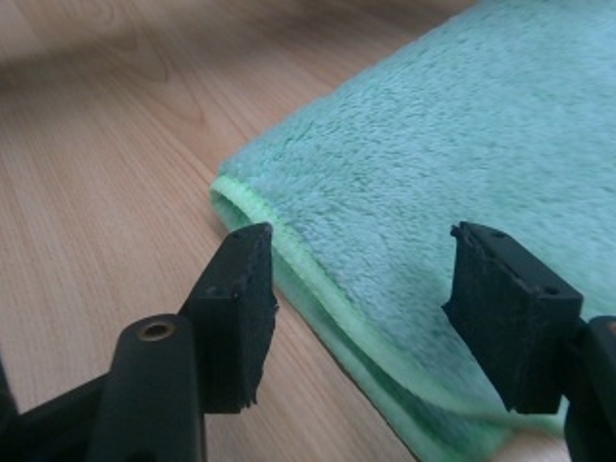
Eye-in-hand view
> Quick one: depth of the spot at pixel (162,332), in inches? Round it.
Roughly 3 inches from the viewpoint.
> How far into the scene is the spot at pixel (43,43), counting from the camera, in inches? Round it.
Approximately 9 inches.
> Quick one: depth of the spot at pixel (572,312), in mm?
65 millimeters, roughly.
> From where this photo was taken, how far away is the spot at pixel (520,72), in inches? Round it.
Depth: 7 inches.
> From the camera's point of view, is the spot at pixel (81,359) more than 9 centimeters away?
yes
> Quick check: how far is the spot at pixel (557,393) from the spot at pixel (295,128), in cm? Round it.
Roughly 11 centimeters in a straight line.
